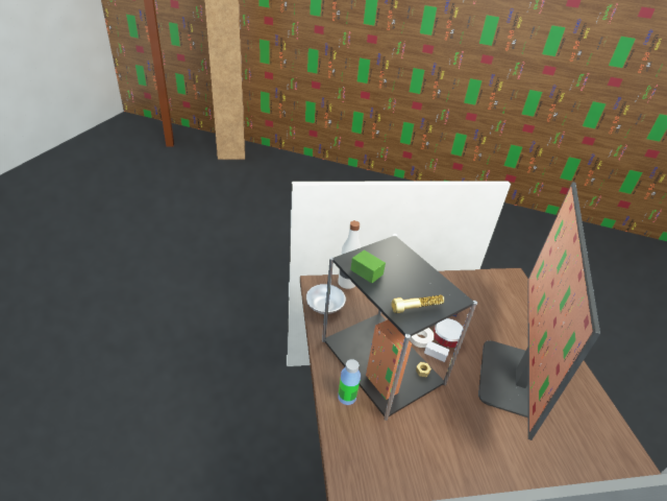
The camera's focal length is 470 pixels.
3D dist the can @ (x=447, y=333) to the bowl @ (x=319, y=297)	1.3 feet.
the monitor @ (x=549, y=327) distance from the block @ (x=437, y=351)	1.1 feet.
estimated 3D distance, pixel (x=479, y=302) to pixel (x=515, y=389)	1.1 feet.
